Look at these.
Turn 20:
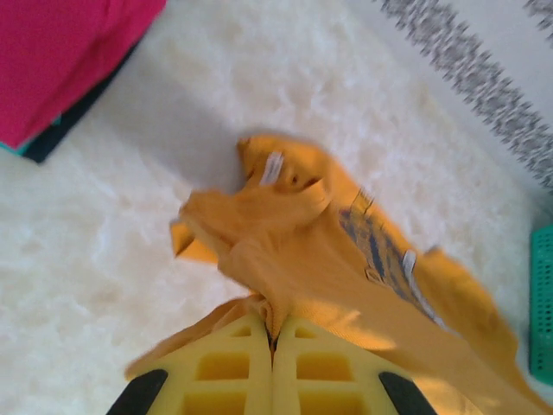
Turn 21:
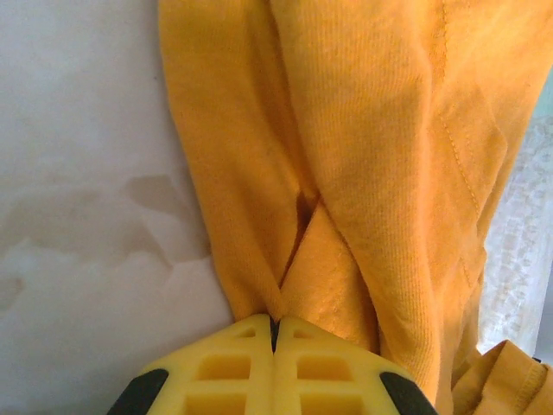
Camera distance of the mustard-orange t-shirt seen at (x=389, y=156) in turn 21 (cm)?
7.7 cm
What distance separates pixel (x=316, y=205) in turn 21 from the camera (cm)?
8.8 cm
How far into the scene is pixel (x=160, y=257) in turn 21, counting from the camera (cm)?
7.1 cm
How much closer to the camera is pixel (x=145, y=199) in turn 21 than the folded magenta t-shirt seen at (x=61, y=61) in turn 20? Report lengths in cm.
17.2 cm
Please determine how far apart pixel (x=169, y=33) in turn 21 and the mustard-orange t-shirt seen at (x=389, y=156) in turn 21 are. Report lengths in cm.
5.2 cm
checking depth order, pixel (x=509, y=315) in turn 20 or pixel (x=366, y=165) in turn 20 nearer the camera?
Pixel (x=366, y=165) in turn 20
